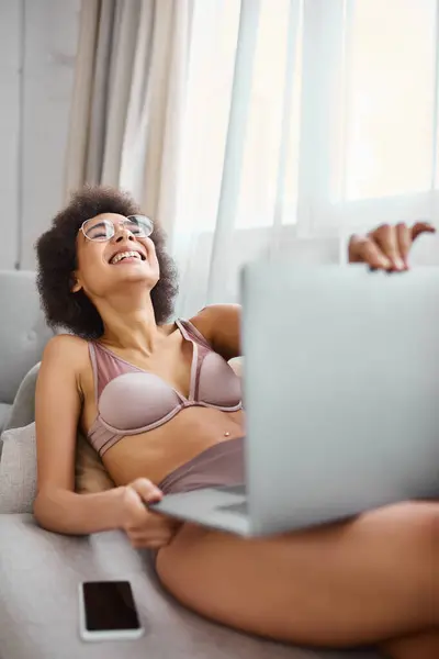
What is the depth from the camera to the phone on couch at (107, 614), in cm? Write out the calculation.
Edges: (79, 630), (143, 630)
Real size across the view ≈ 7.6 cm
Size in the image = 143 - 79 = 64 px
Focal length ≈ 680 px
Distance from the camera = focal length · real size / size in the image = 680 · 7.6 / 64 = 80.8 cm
